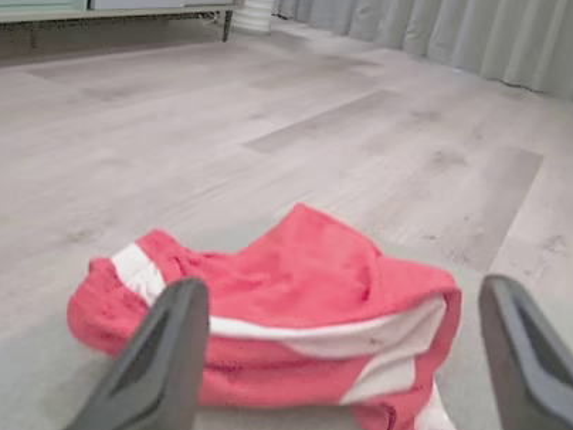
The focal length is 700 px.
<question>Checking: how far is the surface at (160, 192) from the surface at (217, 416)?</question>
<answer>1.17 m.</answer>
<question>How much more depth does the surface at (532, 2) have than the surface at (160, 192)?</question>
<answer>1.97 m.</answer>
<question>Work out how far the surface at (475, 125) is from the camera's viewpoint.</question>
<answer>2.55 m.</answer>
<question>Note to self: check how much farther the surface at (203, 4) is from the camera than the surface at (216, 412).</question>
<answer>2.48 m.</answer>
<question>distance the surface at (17, 128) and the surface at (203, 4)</question>
<answer>1.34 m.</answer>
<question>How far does the camera sit from the surface at (217, 416)?</question>
<answer>0.30 m.</answer>
